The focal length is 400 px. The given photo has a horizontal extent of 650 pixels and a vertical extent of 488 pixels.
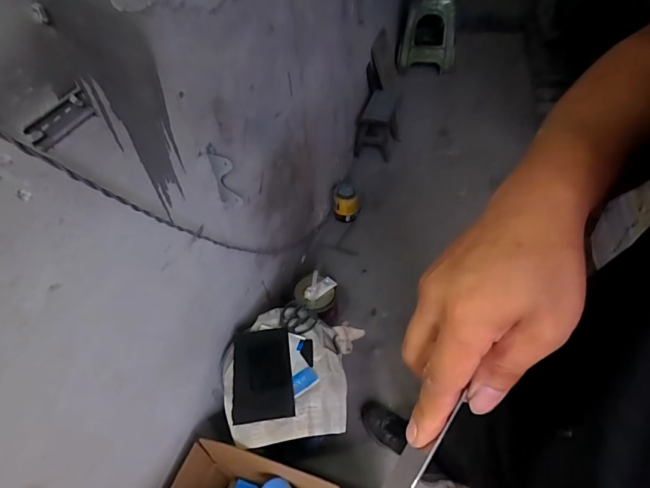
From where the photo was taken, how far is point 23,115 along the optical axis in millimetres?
466

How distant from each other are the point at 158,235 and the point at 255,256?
1.457 feet

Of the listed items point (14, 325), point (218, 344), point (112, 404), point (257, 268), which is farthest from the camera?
point (257, 268)

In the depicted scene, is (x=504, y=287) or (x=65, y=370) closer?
(x=504, y=287)

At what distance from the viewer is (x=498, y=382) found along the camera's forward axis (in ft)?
0.705

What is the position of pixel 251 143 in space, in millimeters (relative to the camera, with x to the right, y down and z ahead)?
(-206, -281, 1127)

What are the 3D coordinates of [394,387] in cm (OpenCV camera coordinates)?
(23.6, 48.8, 136.9)

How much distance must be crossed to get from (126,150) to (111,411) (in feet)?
1.525

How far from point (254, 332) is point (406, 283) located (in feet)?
3.108

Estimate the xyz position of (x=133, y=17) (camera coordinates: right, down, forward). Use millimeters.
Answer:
(-290, -342, 608)

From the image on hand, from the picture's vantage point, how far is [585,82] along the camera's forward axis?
0.287 m

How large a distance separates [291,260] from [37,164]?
109.6cm

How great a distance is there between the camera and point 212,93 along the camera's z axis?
2.723 ft

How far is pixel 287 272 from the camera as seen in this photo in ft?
5.006

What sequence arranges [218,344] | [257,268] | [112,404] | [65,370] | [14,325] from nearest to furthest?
1. [14,325]
2. [65,370]
3. [112,404]
4. [218,344]
5. [257,268]

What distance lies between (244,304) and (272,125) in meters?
0.577

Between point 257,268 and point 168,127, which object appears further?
point 257,268

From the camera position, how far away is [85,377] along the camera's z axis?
659mm

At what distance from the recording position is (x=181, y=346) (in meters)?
0.901

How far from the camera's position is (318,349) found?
1.061 metres

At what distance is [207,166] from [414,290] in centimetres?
121.1

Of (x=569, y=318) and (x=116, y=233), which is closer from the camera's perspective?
(x=569, y=318)

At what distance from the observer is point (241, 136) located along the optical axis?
3.323ft
